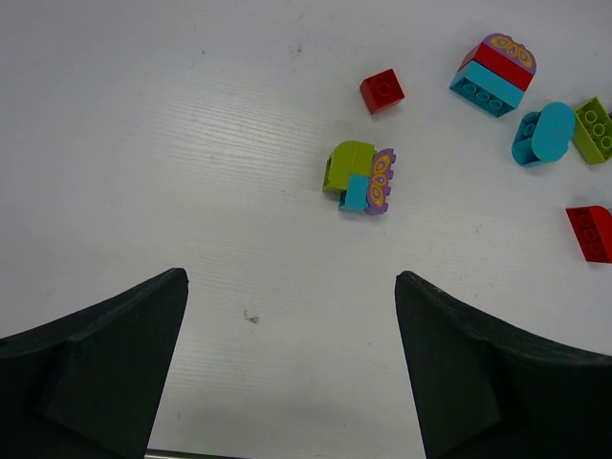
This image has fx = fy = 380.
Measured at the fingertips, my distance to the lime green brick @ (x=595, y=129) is 42 cm.
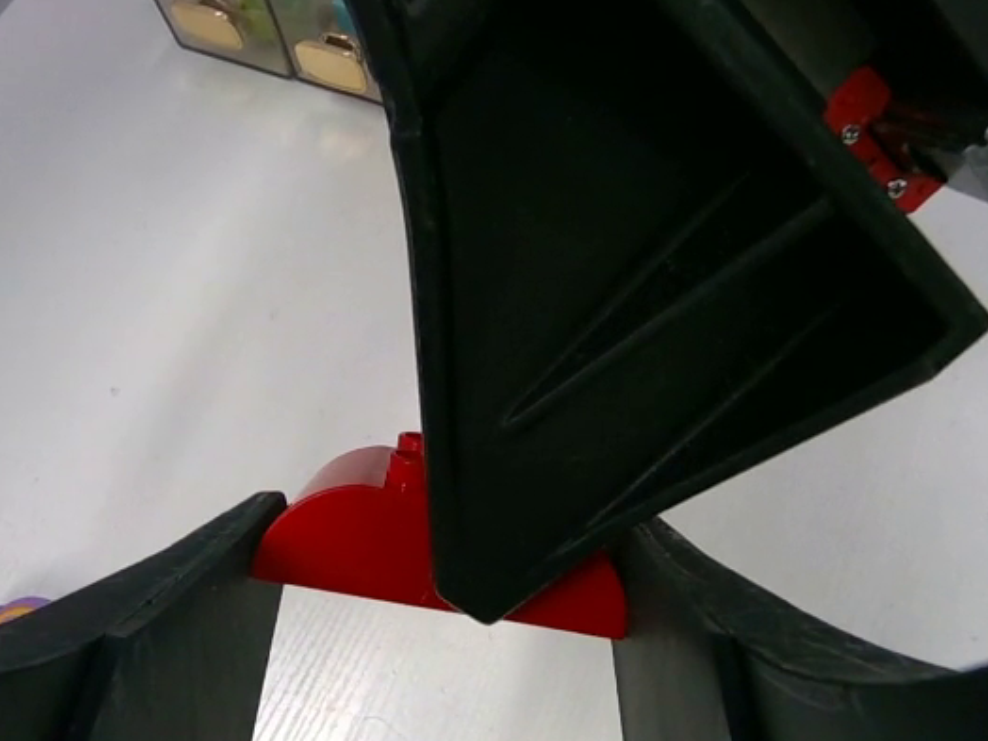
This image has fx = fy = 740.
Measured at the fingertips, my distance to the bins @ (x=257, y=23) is 35 cm.
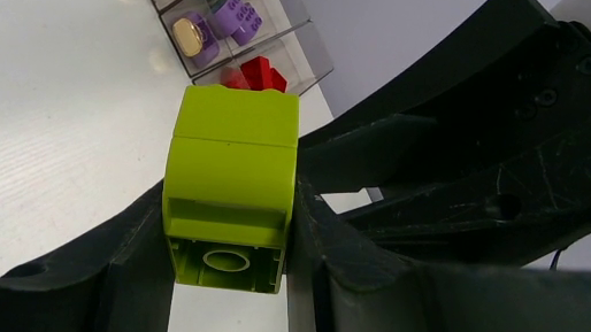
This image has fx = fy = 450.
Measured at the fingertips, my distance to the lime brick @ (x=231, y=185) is 4 cm.
